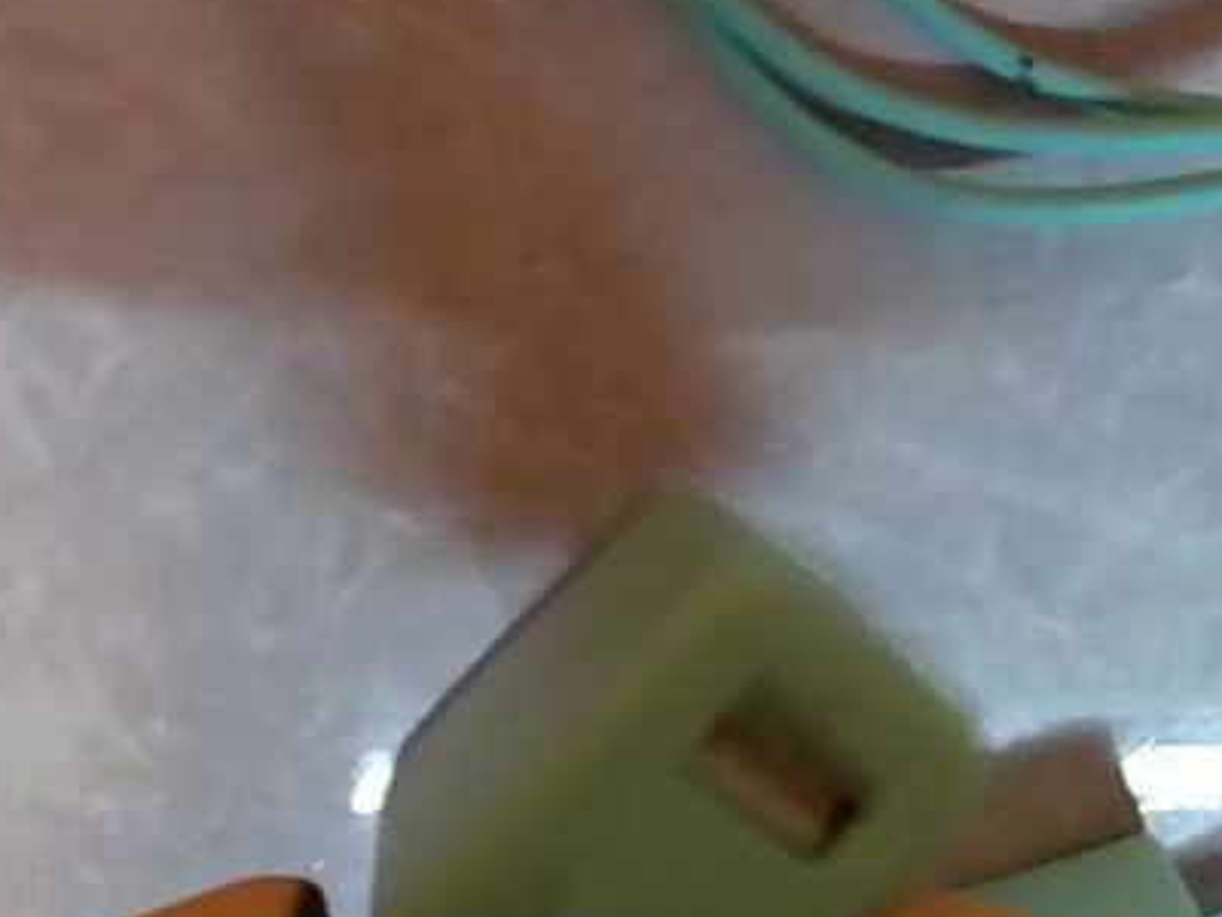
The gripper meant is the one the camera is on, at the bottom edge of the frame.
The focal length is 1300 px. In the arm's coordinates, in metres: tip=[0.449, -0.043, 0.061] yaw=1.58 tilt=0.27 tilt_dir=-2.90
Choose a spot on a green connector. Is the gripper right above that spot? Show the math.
Green connector: at (658, 808)
Where the gripper would land: (583, 906)
Gap right in the image ≈ 0.005 m
Gap up in the image ≈ 0.014 m
Image right, in the arm's axes = (cos(yaw), sin(yaw)) = (cos(1.58), sin(1.58)) = (-0.009, 1.000)
Image up, in the arm's axes = (-sin(yaw), cos(yaw)) = (-1.000, -0.009)
Move = gap right * image right + gap up * image up = 0.005 * (-0.009, 1.000) + 0.014 * (-1.000, -0.009) = (-0.014, 0.005) m
New position = tip + move = (0.449, -0.043) + (-0.014, 0.005) = (0.435, -0.038) m
Distance to move = sqrt((-0.014)^2 + 0.005^2) = 0.015 m
Lined up (within 0.02 m)? 0.015 < 0.02, so yes
